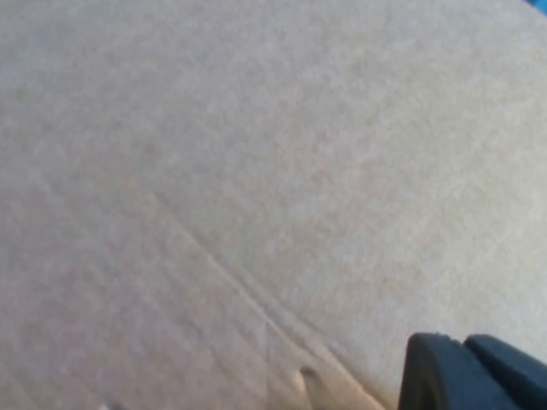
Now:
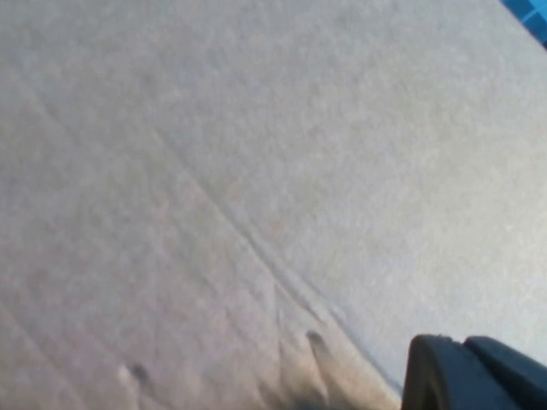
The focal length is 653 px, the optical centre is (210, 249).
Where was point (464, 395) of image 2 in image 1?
on the gripper
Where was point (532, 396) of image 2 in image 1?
on the gripper
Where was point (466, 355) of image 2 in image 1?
on the gripper
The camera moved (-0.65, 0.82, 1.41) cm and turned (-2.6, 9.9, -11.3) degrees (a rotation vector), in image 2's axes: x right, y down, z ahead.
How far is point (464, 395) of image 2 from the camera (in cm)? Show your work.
In image 1: it moves with the camera, so can't triangulate
Depth by eye ~ 9.3 cm
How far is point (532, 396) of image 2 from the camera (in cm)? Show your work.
In image 1: it moves with the camera, so can't triangulate
Depth by eye ~ 9.3 cm
